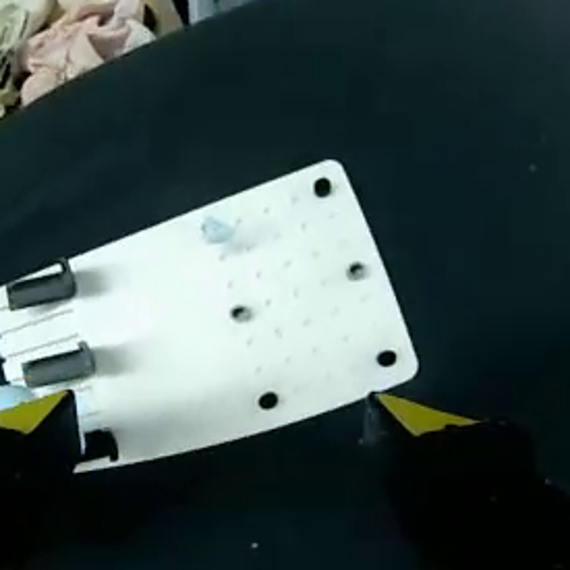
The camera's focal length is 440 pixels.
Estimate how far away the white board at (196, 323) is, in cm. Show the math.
Actual size: about 16.0 cm
Edge pixels: (159, 225), (239, 438)
Size in the image = sqrt((239 - 159)^2 + (438 - 225)^2) = 228 px
Depth = focal length * actual size / size in the image = 440 * 16.0 / 228 = 30.9 cm
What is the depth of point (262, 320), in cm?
28.5
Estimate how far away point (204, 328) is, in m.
0.291
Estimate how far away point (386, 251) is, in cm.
28.5
